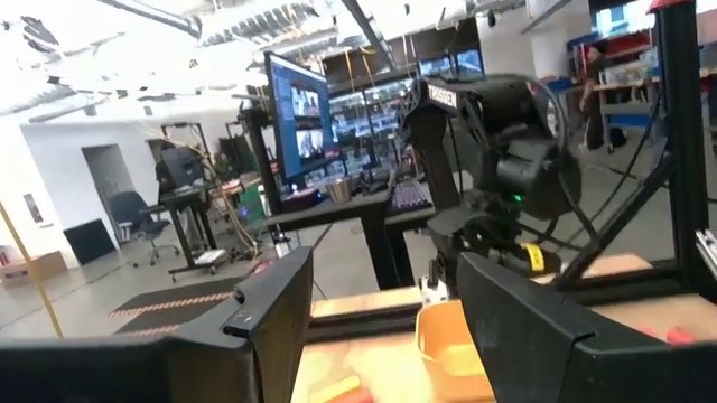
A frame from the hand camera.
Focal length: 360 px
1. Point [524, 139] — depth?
0.39 meters.
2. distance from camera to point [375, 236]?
1.27 meters.
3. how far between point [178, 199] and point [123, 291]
1.39 meters.
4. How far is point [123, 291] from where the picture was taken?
4.19 meters.
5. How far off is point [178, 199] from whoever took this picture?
3.85 meters.
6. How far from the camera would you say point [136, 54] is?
4.58 meters.
